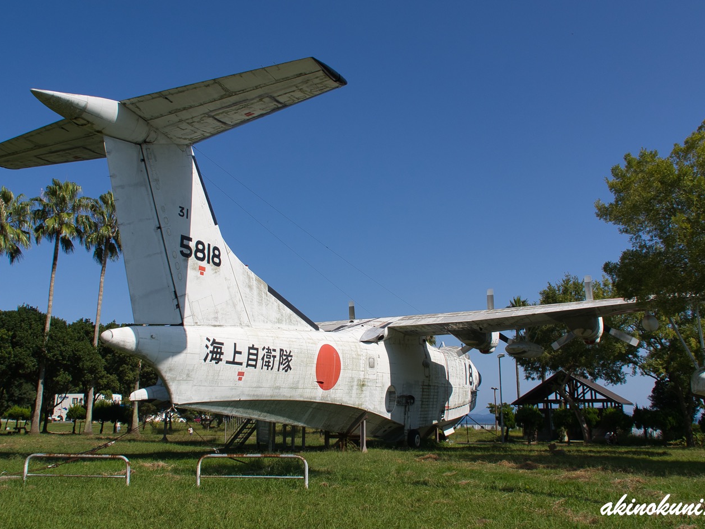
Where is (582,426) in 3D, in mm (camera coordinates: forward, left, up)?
(29073, -12618, -8892)

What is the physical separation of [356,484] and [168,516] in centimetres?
392

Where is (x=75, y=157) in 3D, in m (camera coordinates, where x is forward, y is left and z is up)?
(11.17, 5.84, 2.24)

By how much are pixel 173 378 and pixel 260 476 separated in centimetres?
272

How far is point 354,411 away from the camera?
662 inches

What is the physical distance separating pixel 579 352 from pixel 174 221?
73.1 ft

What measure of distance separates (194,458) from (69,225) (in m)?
22.7

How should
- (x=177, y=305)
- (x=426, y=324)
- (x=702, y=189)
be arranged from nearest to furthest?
(x=177, y=305), (x=702, y=189), (x=426, y=324)

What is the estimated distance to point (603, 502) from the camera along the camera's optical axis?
838 cm

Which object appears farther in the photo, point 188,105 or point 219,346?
point 219,346

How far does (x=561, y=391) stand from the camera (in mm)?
28825

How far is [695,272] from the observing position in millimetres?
14048

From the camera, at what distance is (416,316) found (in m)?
20.3

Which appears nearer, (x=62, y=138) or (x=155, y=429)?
(x=62, y=138)

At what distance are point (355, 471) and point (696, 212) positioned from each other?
1180 cm

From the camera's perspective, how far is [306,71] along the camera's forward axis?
8.17m

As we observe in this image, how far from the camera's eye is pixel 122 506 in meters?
7.68

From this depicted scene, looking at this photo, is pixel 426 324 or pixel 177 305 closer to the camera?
pixel 177 305

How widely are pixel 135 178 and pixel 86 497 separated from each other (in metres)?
6.10

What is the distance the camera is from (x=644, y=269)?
1536cm

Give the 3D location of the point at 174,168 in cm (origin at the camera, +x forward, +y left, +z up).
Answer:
(1168, 393, 212)

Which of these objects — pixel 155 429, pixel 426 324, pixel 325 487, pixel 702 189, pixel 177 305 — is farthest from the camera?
pixel 155 429

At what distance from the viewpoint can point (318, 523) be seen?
6.96m
